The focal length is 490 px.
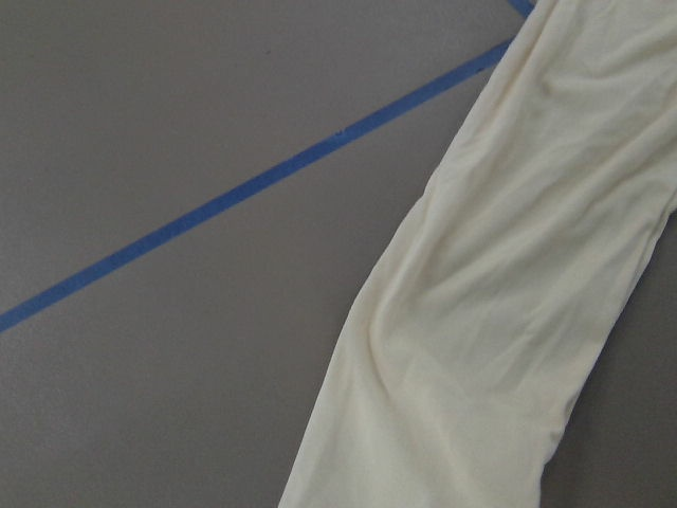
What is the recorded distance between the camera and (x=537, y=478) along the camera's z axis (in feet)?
0.641

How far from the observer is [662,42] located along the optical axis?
267mm

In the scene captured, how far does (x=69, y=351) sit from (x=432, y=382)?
18.4cm

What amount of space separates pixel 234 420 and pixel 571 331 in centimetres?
15.8

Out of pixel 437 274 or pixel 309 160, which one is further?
pixel 309 160

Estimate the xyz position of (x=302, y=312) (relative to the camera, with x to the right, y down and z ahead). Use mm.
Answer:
(-18, 28, 244)

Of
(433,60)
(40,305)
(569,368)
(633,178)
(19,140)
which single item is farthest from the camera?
(19,140)

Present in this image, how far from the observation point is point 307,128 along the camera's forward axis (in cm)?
28.1

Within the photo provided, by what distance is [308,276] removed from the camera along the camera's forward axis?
24.9 centimetres

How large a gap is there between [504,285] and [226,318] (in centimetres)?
13.6

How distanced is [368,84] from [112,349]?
201 millimetres

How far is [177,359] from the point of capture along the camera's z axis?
24.4 cm

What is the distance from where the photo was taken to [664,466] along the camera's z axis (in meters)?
0.200

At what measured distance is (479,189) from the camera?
0.801ft

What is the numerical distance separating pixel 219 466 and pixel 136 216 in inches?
5.58

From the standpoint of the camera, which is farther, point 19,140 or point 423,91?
point 19,140

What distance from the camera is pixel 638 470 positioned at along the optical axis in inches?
7.90

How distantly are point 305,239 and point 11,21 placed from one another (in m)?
0.282

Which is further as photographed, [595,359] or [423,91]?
[423,91]

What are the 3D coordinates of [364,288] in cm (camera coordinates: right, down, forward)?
(1.2, 1.5, 23.8)

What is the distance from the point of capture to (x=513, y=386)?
21.3 cm

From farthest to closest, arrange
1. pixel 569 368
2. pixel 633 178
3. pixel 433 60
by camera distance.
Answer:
pixel 433 60
pixel 633 178
pixel 569 368

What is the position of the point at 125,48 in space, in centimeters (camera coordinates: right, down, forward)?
(-14.0, -13.7, 32.3)
